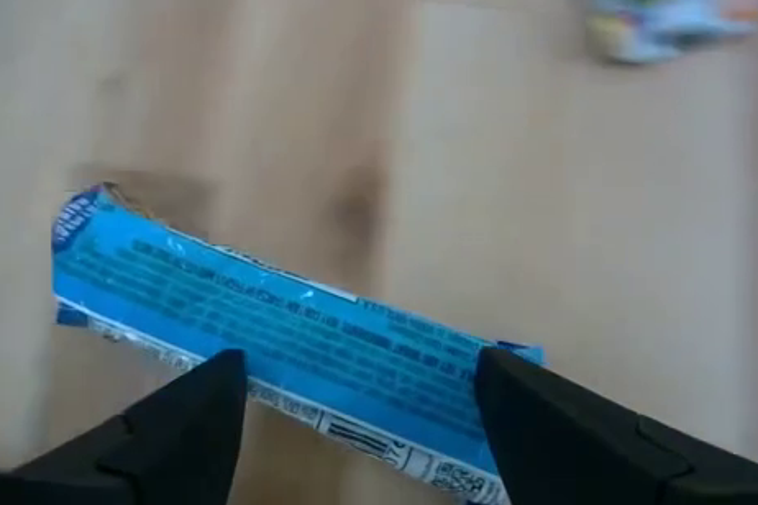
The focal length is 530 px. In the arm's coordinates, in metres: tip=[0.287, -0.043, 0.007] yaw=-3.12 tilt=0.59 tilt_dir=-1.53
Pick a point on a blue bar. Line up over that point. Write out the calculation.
Blue bar: at (283, 346)
Going straight down, the gripper lands at: (366, 375)
Offset right in the picture ~ -0.018 m
Offset up in the picture ~ 0.006 m
Picture right, in the arm's axes = (cos(yaw), sin(yaw)) = (cos(-3.12), sin(-3.12)) = (-1.000, -0.022)
Picture up, in the arm's axes = (-sin(yaw), cos(yaw)) = (0.022, -1.000)
Move = offset right * picture right + offset up * picture up = -0.018 * (-1.000, -0.022) + 0.006 * (0.022, -1.000) = (0.018, -0.006) m
Target = tip + move = (0.287, -0.043) + (0.018, -0.006) = (0.305, -0.049) m
Distance to move = sqrt(0.018**2 + (-0.006)**2) = 0.019 m
Lined up already (within 0.02 m)? 0.019 < 0.02, so yes
